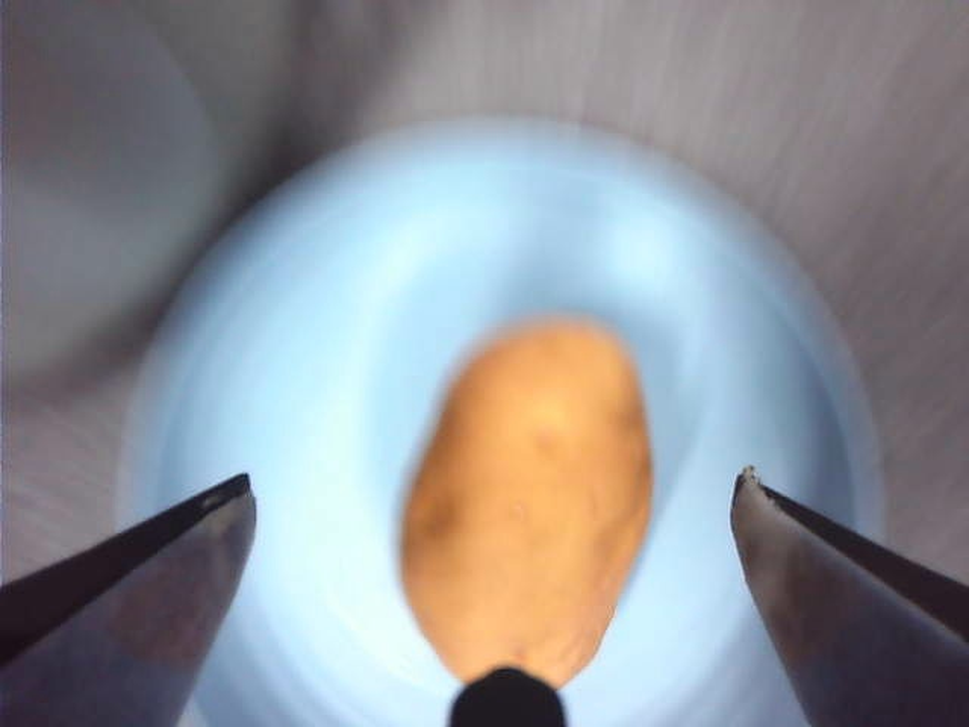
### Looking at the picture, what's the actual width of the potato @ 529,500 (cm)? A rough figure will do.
6 centimeters

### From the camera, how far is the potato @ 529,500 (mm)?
157 millimeters

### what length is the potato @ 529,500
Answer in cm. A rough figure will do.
9 centimeters

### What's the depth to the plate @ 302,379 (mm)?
220 millimeters

